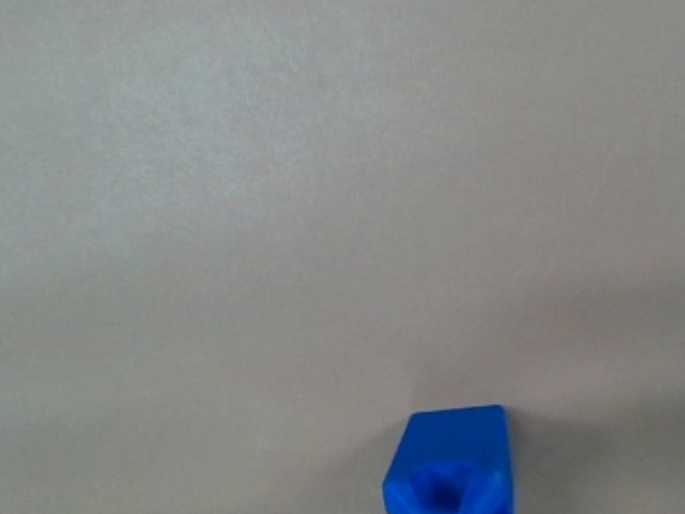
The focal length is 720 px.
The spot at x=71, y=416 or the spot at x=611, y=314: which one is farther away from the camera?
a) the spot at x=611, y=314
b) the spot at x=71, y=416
b
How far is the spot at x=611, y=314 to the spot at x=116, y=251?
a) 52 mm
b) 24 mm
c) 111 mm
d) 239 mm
d
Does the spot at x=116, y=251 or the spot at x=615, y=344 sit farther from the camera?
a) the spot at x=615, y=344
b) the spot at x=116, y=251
b
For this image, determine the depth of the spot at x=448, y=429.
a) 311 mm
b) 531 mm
a
